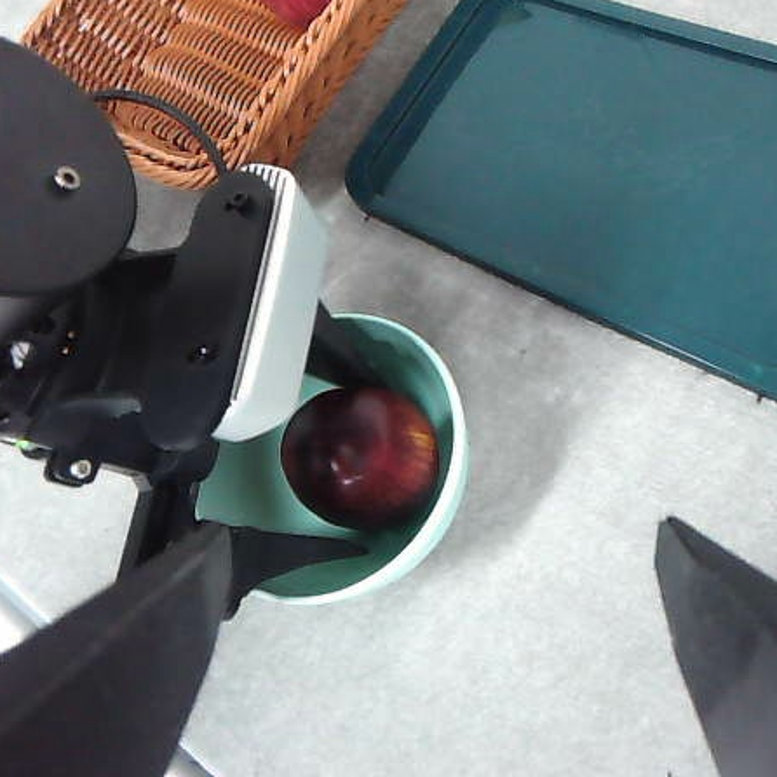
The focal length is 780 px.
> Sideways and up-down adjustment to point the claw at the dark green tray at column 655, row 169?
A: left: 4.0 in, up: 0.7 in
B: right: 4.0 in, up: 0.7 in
B
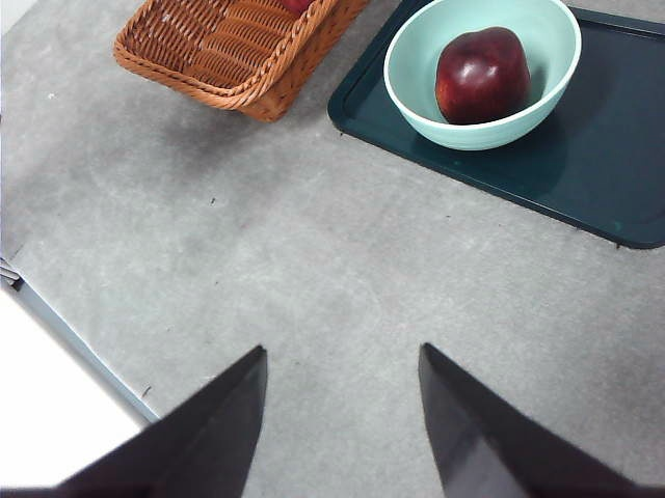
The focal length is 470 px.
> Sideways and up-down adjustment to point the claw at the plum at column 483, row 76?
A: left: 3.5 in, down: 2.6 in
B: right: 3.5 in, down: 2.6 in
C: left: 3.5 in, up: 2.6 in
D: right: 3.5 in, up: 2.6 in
D
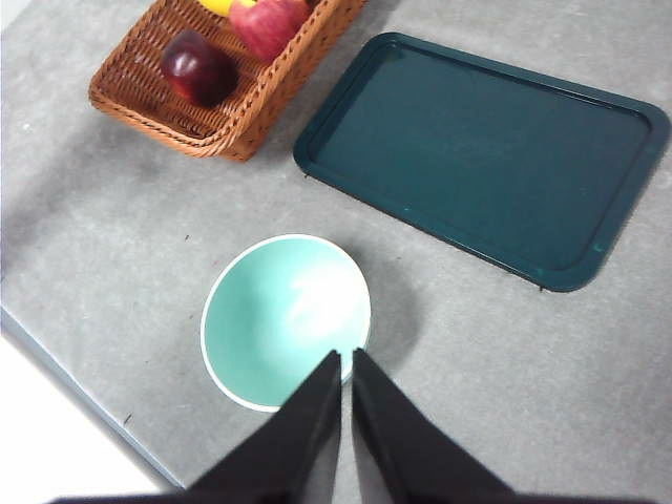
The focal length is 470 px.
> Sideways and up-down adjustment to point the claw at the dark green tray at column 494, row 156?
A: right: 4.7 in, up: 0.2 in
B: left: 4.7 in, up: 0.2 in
A
